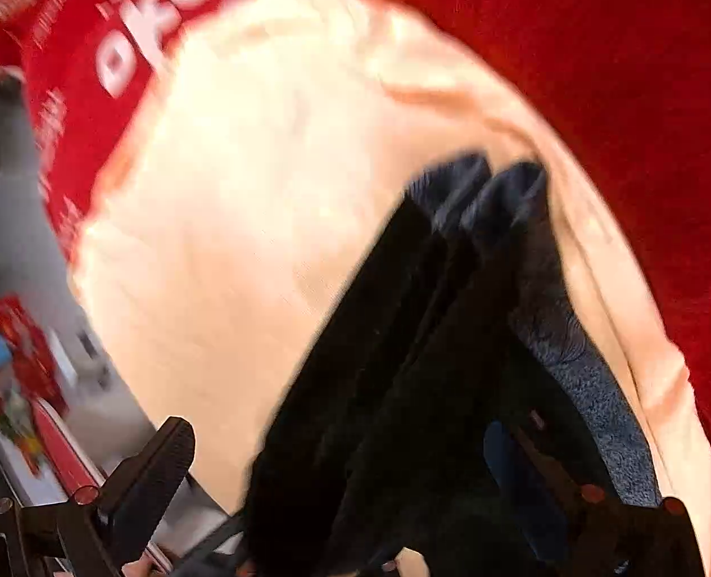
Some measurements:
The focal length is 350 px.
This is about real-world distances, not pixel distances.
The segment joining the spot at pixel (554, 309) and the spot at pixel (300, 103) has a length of 0.212 m.
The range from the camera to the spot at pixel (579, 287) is 0.183 m.
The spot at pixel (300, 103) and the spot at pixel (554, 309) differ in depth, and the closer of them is the spot at pixel (554, 309).
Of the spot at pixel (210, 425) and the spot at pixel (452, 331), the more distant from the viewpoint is the spot at pixel (210, 425).
